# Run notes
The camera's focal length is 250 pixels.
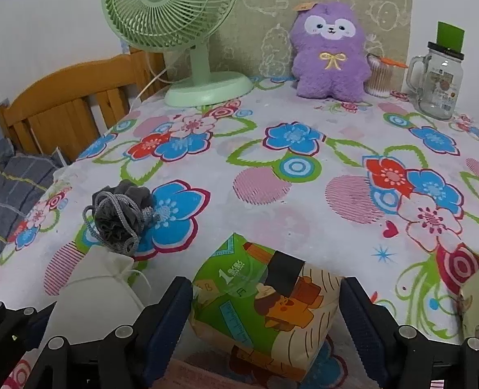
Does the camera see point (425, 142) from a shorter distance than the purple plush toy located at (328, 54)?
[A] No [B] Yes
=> [B]
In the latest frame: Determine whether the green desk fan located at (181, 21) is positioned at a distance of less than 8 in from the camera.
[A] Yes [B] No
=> [B]
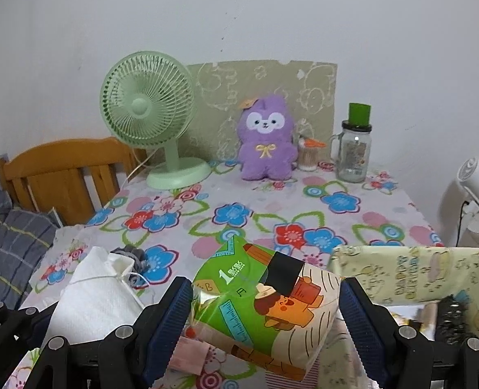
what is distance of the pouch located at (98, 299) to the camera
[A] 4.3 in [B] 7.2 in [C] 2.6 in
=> [A]
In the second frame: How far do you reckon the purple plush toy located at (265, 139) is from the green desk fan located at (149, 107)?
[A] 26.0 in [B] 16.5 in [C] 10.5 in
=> [C]
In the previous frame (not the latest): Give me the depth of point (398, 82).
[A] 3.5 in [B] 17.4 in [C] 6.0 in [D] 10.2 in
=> [B]
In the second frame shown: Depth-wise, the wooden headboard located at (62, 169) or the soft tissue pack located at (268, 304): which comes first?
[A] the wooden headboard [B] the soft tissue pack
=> [B]
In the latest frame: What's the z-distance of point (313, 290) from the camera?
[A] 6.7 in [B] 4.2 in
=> [B]
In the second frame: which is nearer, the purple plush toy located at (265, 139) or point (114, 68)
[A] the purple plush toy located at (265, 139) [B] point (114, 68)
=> [B]
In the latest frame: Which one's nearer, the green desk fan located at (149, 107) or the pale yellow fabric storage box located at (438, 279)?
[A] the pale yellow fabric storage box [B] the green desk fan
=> [A]
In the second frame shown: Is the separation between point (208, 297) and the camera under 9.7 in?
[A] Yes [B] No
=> [A]
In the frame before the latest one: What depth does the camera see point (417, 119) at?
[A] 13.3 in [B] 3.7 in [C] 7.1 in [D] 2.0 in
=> [A]
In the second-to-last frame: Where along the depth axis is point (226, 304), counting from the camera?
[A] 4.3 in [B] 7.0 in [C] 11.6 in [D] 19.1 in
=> [A]
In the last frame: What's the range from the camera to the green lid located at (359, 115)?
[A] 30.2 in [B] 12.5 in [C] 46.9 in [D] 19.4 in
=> [D]
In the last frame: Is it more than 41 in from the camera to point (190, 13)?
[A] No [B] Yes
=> [A]
